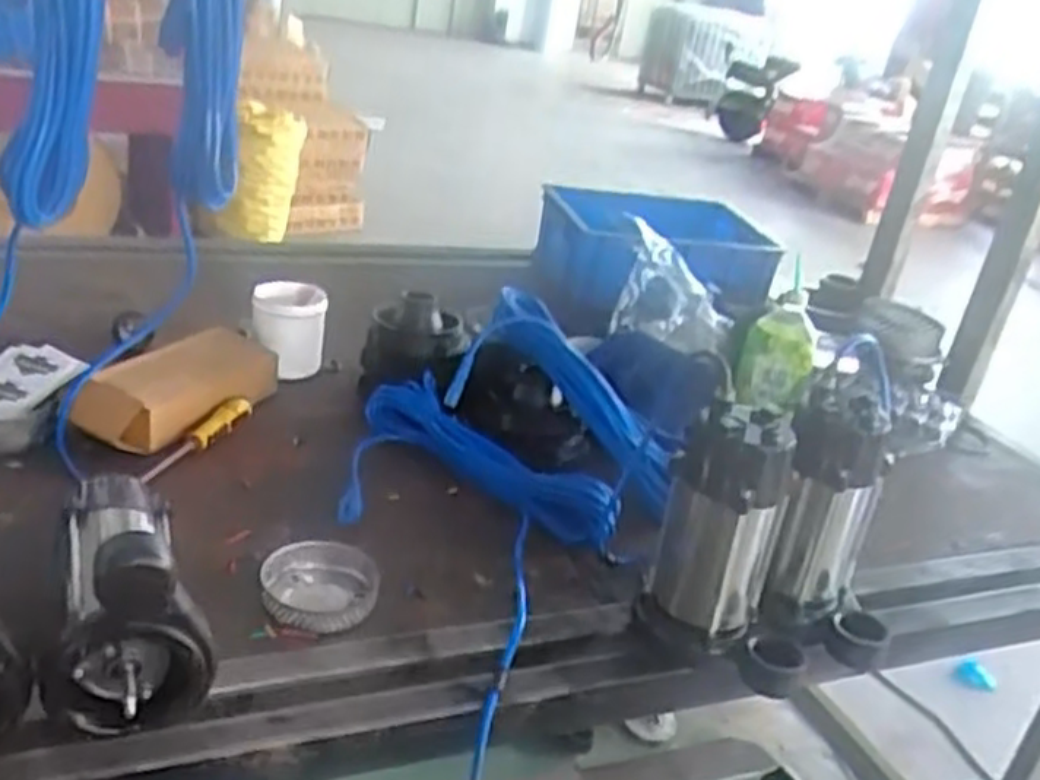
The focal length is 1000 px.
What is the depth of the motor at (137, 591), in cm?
81.1
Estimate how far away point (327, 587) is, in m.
0.920
